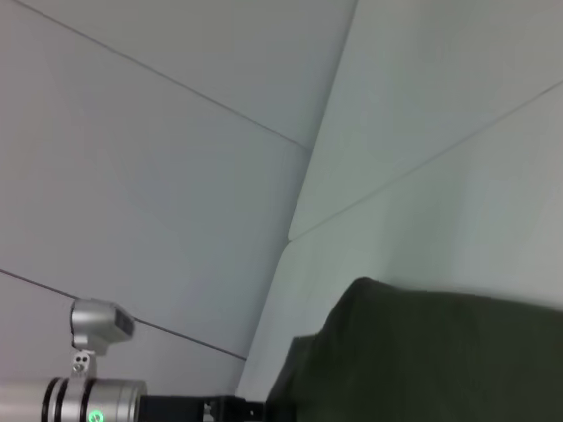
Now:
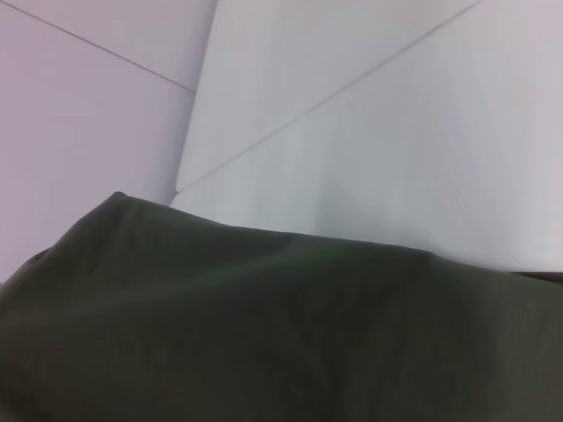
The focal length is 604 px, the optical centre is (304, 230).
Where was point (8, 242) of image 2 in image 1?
[140, 279]
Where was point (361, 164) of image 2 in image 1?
[470, 214]
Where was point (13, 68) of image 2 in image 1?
[156, 127]
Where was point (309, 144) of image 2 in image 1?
[419, 196]
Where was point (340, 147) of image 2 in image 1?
[449, 198]
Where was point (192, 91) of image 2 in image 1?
[308, 149]
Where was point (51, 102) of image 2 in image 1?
[185, 157]
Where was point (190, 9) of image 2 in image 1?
[311, 76]
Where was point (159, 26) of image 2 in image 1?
[282, 91]
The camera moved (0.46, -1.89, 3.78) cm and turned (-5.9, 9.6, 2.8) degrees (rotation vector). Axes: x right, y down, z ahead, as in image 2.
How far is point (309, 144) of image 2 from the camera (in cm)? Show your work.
Same point in image 1: (419, 196)
Lens distortion: small
Corrected for the turn = (419, 196) rotated by (5.9, -9.6, -2.8) degrees = (314, 131)
Parallax in y = 131 - 144 = -13 px
Pixels from centre = 131 - 230 = -99 px
Depth = (focal length * move down - pixels from centre * move ahead) / parallax = (604 * (-1.89) - (-99) * 3.78) / (-13) = (-1141.56 - (-374.22)) / (-13) = -767.34 / (-13) = 59.0 cm
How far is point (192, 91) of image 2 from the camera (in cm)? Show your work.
Same point in image 1: (308, 149)
Lens distortion: small
Corrected for the turn = (308, 149) rotated by (5.9, -9.6, -2.8) degrees = (199, 85)
Parallax in x = 199 - 192 = 7 px, too small to triangulate
Depth by eye: about 103.8 cm
